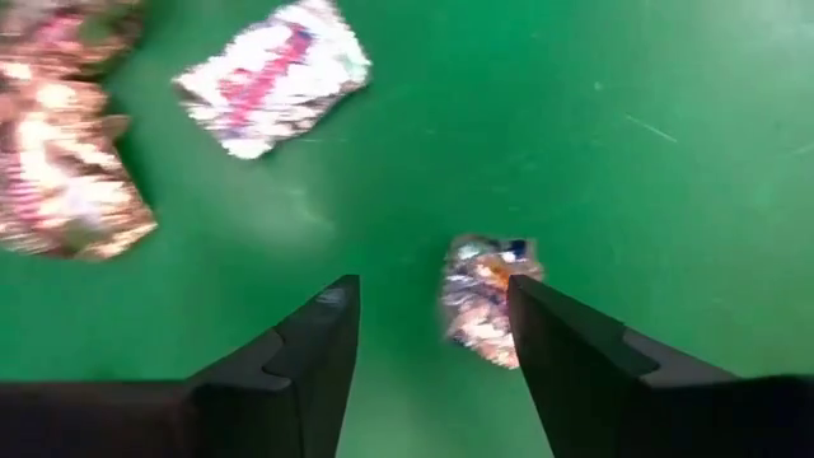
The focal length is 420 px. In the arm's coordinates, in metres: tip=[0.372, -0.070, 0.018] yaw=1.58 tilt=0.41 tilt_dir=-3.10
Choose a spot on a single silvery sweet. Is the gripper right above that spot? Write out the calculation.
Single silvery sweet: at (483, 297)
Spot straight below the gripper: (440, 291)
Error right in the picture ≈ 0.012 m
Error up in the picture ≈ -0.001 m
Picture right, in the arm's axes = (cos(yaw), sin(yaw)) = (cos(1.58), sin(1.58)) = (-0.009, 1.000)
Picture up, in the arm's axes = (-sin(yaw), cos(yaw)) = (-1.000, -0.009)
Move = error right × picture right + error up × picture up = 0.012 × (-0.009, 1.000) + (-0.001) × (-1.000, -0.009) = (0.001, 0.012) m
Target = tip + move = (0.372, -0.070) + (0.001, 0.012) = (0.373, -0.058) m
Length of the move = √(0.001² + 0.012²) = 0.012 m
Lined up (within 0.02 m)? 0.012 < 0.02, so yes
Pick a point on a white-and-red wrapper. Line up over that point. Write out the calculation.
White-and-red wrapper: at (275, 76)
Spot straight below the gripper: (440, 291)
Error right in the picture ≈ -0.050 m
Error up in the picture ≈ 0.063 m
Picture right, in the arm's axes = (cos(yaw), sin(yaw)) = (cos(1.58), sin(1.58)) = (-0.009, 1.000)
Picture up, in the arm's axes = (-sin(yaw), cos(yaw)) = (-1.000, -0.009)
Move = error right × picture right + error up × picture up = -0.050 × (-0.009, 1.000) + 0.063 × (-1.000, -0.009) = (-0.063, -0.051) m
Target = tip + move = (0.372, -0.070) + (-0.063, -0.051) = (0.309, -0.121) m
Length of the move = √((-0.063)² + (-0.051)²) = 0.081 m
Already lined up (within 0.02 m)? 0.081 ≥ 0.02, so no
